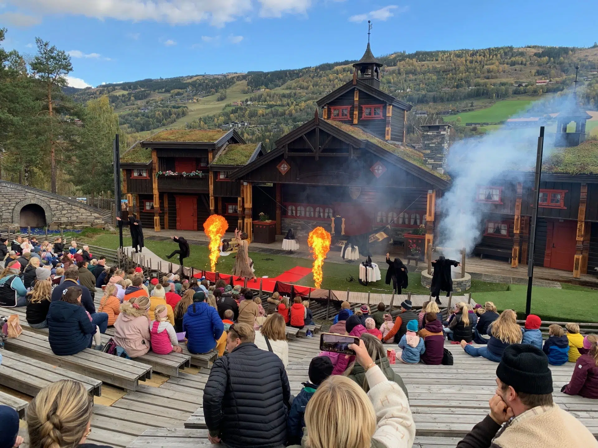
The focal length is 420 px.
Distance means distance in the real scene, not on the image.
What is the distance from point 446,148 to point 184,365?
792 inches

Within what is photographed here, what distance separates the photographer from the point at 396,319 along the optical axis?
30.8 feet

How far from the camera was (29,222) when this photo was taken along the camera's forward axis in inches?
1264

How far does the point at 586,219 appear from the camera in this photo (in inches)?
748

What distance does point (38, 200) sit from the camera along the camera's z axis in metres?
30.3

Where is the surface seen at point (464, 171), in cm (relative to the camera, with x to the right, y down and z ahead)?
(885, -282, 2262)

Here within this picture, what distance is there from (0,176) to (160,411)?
41959 mm

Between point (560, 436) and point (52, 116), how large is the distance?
41.6 meters

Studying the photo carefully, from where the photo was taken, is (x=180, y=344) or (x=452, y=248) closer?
(x=180, y=344)

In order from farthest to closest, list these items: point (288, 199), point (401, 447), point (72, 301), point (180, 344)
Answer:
point (288, 199) > point (180, 344) > point (72, 301) > point (401, 447)

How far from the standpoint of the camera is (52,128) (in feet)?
117

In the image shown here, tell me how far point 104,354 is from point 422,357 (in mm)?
5386

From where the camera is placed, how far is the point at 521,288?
17.2m

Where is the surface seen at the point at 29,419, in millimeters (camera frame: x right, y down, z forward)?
(-1718, 1247, 2705)

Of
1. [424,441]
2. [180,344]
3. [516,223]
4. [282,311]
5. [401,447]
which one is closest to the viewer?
[401,447]

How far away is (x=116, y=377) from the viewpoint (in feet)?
20.0

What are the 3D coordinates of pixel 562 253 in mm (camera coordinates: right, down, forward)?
(13105, 1461, 21047)

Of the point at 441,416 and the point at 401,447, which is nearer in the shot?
the point at 401,447

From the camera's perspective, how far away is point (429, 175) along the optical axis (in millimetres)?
20188

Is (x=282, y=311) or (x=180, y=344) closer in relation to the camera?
(x=180, y=344)

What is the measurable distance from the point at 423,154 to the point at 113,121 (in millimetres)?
41298

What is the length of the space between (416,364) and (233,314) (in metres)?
4.25

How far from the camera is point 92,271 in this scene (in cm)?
1421
